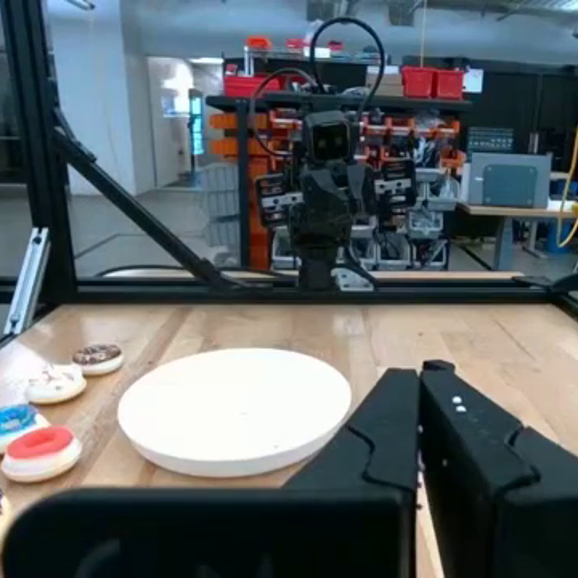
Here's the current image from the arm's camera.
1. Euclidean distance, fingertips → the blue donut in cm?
Approx. 43 cm
